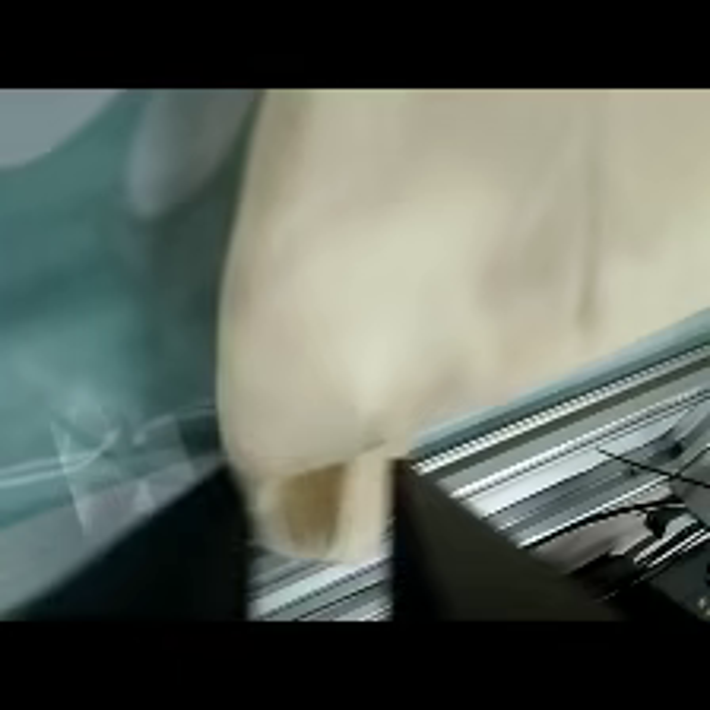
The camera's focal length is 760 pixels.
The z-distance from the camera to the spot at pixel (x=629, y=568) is 27 inches.
